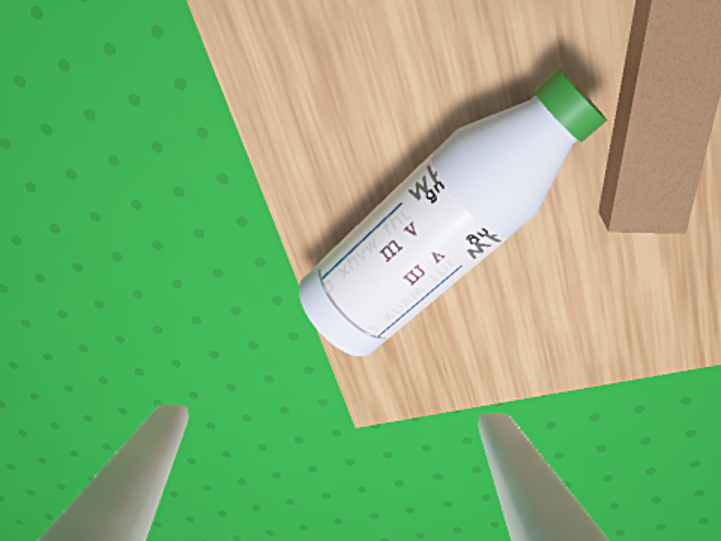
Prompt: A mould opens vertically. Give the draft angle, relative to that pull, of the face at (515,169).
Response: 66 degrees

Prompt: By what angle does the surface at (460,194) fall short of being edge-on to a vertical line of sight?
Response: 63 degrees

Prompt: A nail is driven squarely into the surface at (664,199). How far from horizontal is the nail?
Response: 90 degrees

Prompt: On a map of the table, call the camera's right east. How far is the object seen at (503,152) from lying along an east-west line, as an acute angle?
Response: 48 degrees

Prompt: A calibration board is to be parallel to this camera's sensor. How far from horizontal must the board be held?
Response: 30 degrees

